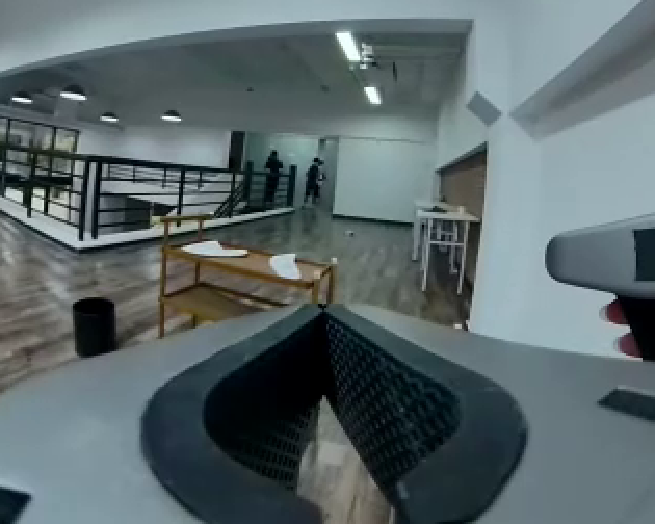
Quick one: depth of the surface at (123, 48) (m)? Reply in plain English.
The camera is separated from the surface at (123, 48) by 2.294 m.

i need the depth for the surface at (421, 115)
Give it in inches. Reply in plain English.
From the lens, the surface at (421, 115) is about 228.5 in away.

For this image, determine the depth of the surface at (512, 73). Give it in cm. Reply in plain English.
The estimated depth of the surface at (512, 73) from the camera is 138.4 cm.

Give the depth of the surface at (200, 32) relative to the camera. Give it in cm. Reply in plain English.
Relative to the camera, the surface at (200, 32) sits at a depth of 196.7 cm.

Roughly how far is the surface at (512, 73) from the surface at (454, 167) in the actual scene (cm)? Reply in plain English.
Measured in 3D, the distance from the surface at (512, 73) to the surface at (454, 167) is 343.6 cm.

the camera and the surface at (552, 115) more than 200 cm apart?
No

